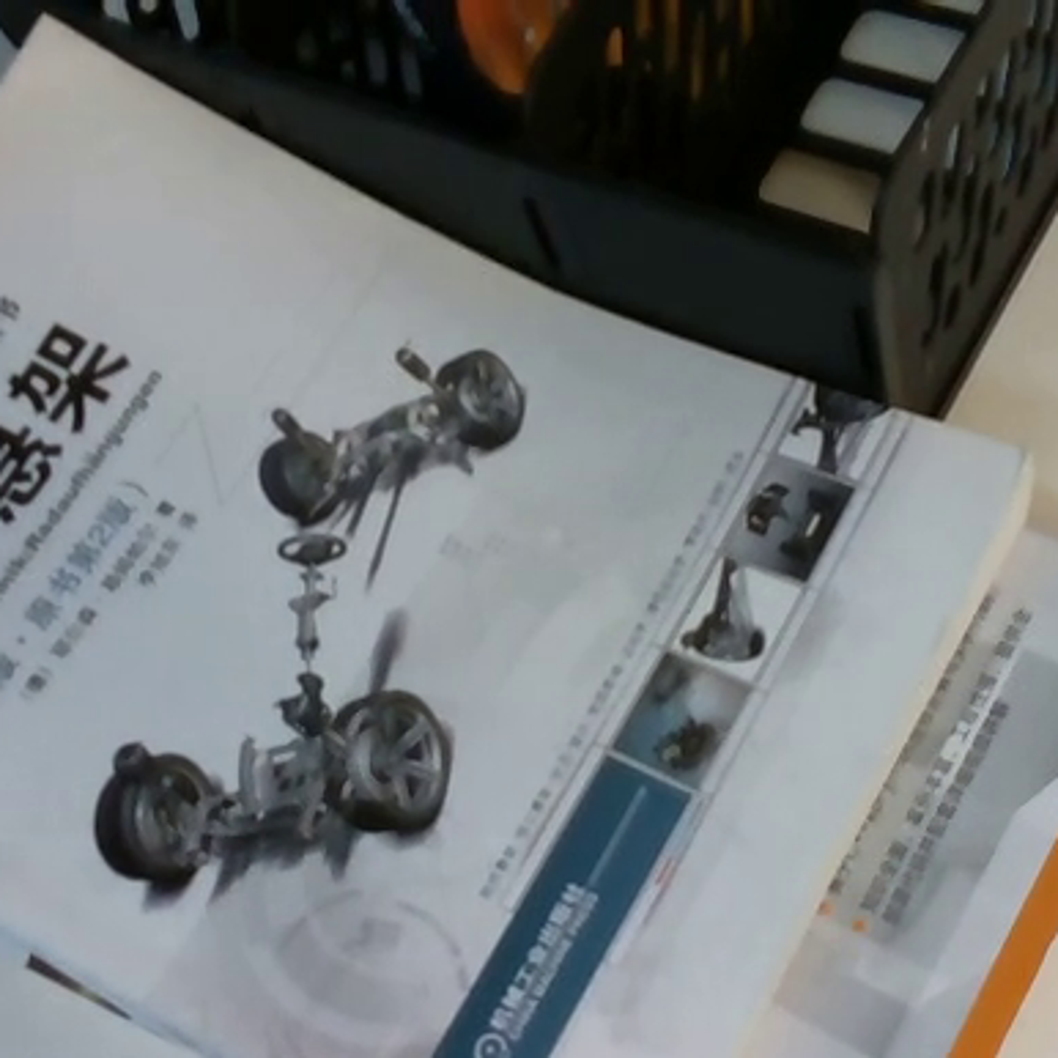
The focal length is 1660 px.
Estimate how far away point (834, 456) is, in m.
0.35
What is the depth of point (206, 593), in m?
0.37
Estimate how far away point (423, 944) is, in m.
0.33
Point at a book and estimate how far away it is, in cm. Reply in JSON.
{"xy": [401, 664], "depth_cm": 35.5}
